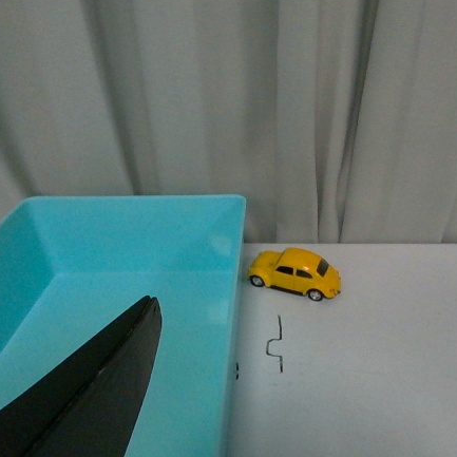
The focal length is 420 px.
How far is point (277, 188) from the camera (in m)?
0.51
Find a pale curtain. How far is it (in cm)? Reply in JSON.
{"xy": [370, 90], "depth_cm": 43.2}
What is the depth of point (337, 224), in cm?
55.1
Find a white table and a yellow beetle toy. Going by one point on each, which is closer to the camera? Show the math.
White table: at (434, 353), depth ≈ 41.3 cm
Yellow beetle toy: at (296, 275), depth ≈ 46.1 cm
Comparison: 41.3 < 46.1
Answer: white table
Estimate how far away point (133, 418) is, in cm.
8.8
